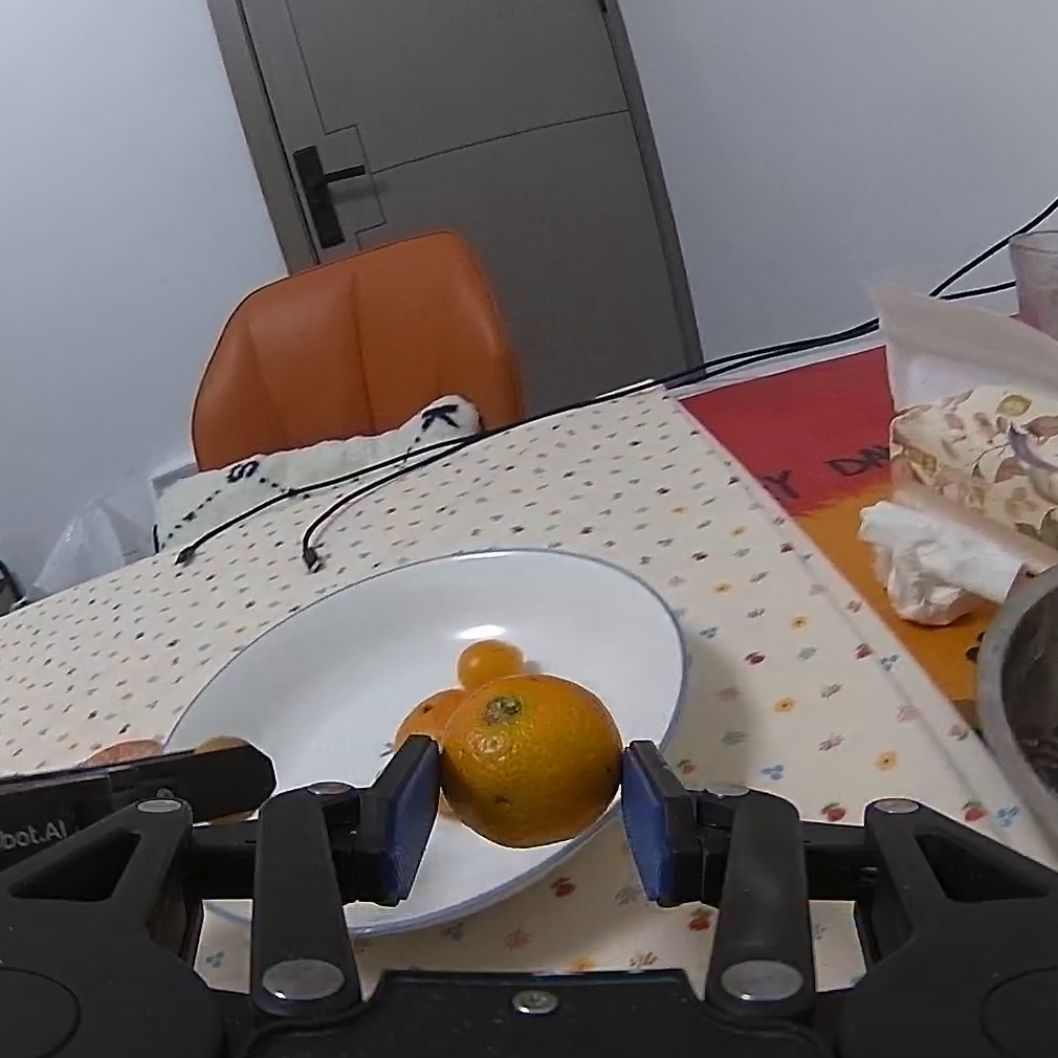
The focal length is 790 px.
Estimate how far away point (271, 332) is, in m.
0.998
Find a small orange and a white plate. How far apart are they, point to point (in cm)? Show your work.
Small orange: pixel (474, 658), depth ≈ 31.6 cm
White plate: pixel (323, 690), depth ≈ 34.2 cm
Gap in the image plane ≈ 7.3 cm
Depth gap = 34.2 - 31.6 = 2.6 cm
Straight-line distance = √(gap in the image plane² + depth gap²) = √(7.3² + 2.6²) = 7.7 cm
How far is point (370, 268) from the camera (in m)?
0.982
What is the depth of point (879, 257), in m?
0.992
